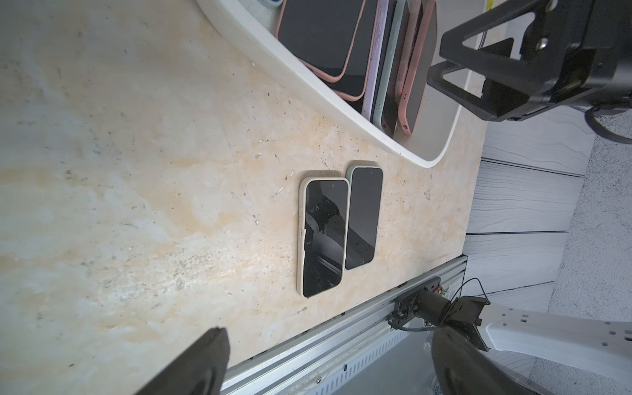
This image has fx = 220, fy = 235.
(1) Compute the depth of the spot at pixel column 122, row 85 in camera coordinates. Round it.
Solution: About 6 in
(2) Looking at this photo, what's the depth of the spot at pixel column 181, row 109? Round it.
Solution: About 7 in
(3) Can you tell how far the spot at pixel column 363, row 156 is from the camera? Round it.
Solution: About 13 in
(4) Which one is more in the foreground, the spot at pixel column 330, row 63 or the spot at pixel column 92, row 341?
Solution: The spot at pixel column 92, row 341
